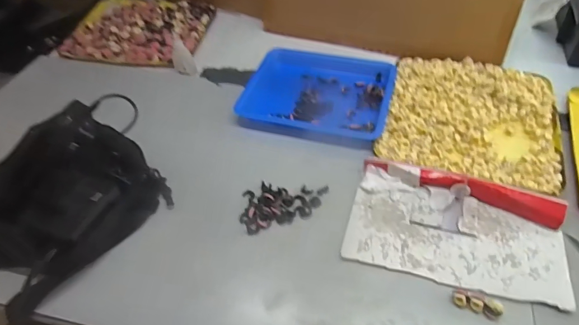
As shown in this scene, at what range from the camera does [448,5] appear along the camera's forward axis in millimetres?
585

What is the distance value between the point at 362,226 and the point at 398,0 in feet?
1.249

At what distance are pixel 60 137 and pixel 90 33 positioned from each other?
0.376 m

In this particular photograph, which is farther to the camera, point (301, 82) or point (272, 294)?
point (301, 82)

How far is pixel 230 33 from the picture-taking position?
74.7 centimetres

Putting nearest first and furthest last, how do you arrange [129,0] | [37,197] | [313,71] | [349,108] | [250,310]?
[250,310] < [37,197] < [349,108] < [313,71] < [129,0]

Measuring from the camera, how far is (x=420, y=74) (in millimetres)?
586

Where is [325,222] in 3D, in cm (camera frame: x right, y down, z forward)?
(4.4, 7.1, 46.2)

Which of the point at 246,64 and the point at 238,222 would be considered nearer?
the point at 238,222

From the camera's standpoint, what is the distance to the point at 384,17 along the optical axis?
2.068ft

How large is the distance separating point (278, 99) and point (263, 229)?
0.714ft

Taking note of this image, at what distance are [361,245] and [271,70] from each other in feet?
1.087

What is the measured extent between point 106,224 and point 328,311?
266 millimetres

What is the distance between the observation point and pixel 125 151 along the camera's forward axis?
499 millimetres

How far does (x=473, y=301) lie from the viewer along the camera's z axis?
37.9 cm

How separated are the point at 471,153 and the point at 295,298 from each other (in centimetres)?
29.6

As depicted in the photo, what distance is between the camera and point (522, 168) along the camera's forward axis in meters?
0.469

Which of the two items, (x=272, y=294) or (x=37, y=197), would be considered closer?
(x=272, y=294)

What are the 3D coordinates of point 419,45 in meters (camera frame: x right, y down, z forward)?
(0.217, -0.195, 0.632)

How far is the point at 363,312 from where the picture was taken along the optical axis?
390 millimetres

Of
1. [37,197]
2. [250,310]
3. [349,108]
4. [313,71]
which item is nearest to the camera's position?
[250,310]

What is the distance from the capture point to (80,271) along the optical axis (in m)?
0.446

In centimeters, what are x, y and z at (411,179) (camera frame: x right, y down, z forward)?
(15.2, 2.1, 47.3)
